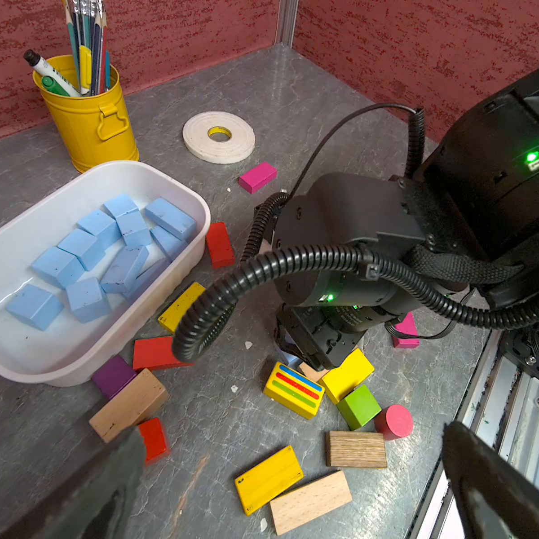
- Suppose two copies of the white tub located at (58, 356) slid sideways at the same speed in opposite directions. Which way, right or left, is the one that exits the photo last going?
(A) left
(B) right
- (B)
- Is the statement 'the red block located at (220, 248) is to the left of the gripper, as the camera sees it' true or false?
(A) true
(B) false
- (A)
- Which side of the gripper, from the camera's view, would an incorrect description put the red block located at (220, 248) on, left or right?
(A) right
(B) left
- (A)
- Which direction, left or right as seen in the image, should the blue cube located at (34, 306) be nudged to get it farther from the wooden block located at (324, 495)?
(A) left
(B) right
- (A)
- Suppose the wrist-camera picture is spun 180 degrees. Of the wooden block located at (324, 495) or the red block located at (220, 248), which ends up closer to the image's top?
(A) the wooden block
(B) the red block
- (A)
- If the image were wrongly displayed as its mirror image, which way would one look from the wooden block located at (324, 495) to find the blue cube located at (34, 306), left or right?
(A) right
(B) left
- (A)
